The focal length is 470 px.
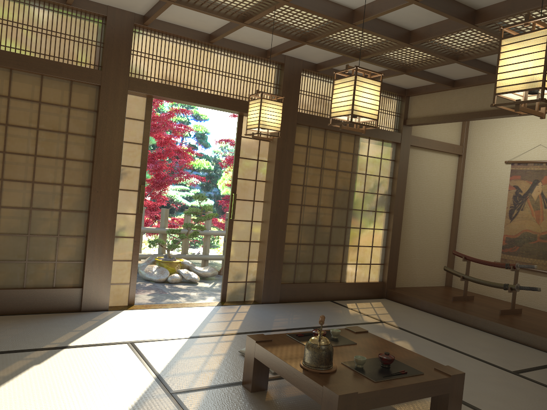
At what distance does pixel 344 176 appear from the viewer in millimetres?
6355

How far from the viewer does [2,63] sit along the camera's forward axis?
13.7 ft

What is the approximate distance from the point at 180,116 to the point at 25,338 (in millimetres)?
8470

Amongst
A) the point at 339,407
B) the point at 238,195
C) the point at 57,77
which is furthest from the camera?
the point at 238,195

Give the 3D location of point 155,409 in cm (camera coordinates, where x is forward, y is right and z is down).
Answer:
(279, -69, 121)

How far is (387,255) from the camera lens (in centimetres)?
680

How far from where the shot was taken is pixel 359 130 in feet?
10.0

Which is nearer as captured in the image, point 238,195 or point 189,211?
point 238,195

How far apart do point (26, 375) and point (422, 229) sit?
18.6ft

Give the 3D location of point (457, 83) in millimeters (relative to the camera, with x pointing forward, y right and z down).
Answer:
(5978, 2322, -1534)

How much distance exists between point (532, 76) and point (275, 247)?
4.09 meters

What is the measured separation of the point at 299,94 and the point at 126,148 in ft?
7.10

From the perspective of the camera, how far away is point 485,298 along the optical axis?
22.4 ft

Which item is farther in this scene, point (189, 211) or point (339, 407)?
point (189, 211)

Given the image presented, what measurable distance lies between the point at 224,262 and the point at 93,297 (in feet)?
5.05

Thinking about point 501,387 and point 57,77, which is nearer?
point 501,387

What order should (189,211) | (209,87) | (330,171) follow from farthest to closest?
(189,211) > (330,171) > (209,87)

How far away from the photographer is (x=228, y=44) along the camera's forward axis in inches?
207

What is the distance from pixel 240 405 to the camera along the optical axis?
295cm

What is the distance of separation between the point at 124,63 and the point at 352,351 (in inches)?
137

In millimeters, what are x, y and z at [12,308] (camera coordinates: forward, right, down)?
(4378, -2412, 960)

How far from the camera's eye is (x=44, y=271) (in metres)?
4.54

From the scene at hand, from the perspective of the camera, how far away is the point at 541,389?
12.3 ft
